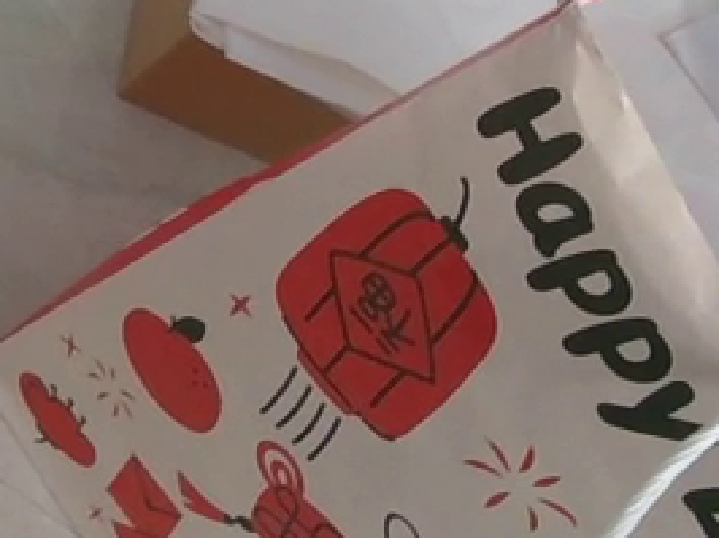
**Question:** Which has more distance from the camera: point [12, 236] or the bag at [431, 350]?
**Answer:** Point [12, 236]

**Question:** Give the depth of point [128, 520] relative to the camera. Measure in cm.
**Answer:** 34.5 centimetres

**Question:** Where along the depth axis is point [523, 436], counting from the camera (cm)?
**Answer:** 21.4 centimetres

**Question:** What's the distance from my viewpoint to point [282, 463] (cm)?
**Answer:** 27.1 centimetres

